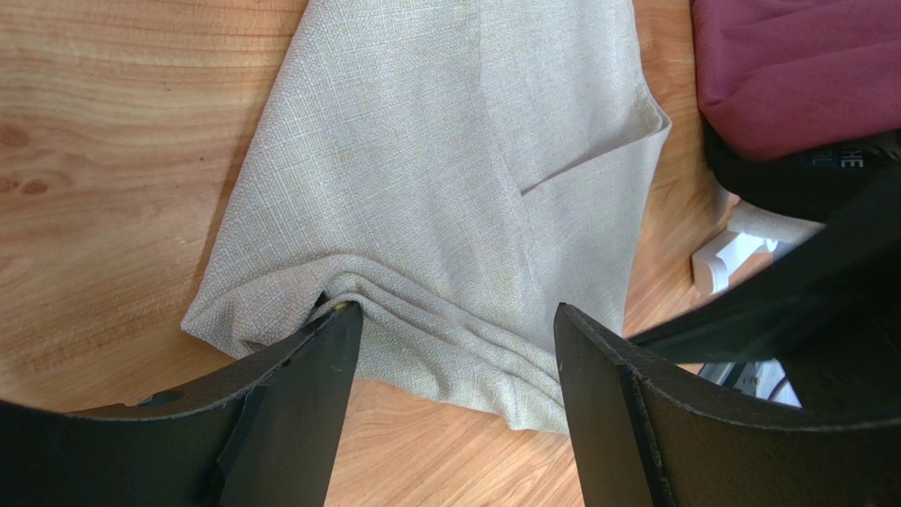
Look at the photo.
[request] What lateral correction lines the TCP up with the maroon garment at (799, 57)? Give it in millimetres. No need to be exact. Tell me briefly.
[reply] For the maroon garment: 269 mm to the right.
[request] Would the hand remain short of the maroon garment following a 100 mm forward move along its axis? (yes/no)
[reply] Yes.
